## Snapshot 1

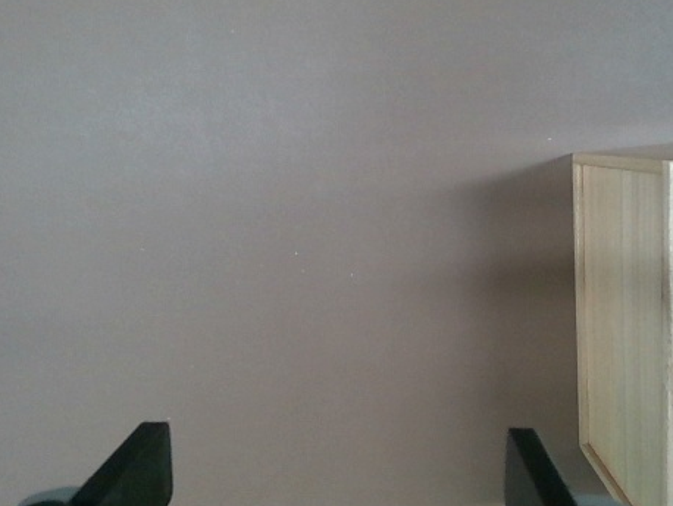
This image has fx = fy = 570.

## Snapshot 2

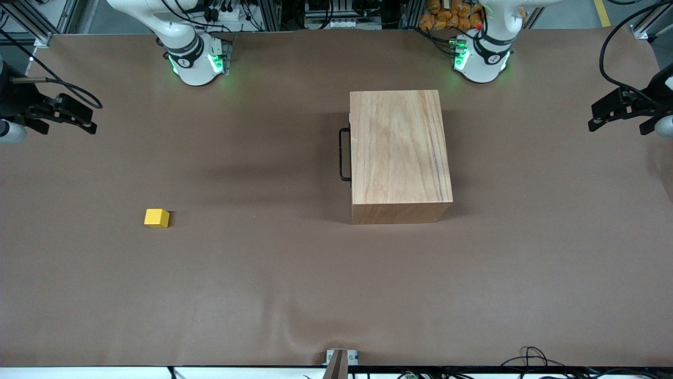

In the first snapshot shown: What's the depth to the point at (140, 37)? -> The point at (140, 37) sits about 24.0 in away.
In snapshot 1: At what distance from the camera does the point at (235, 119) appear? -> That's 24.4 in.
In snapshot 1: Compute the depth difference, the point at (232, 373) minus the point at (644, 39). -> 4.1 in.
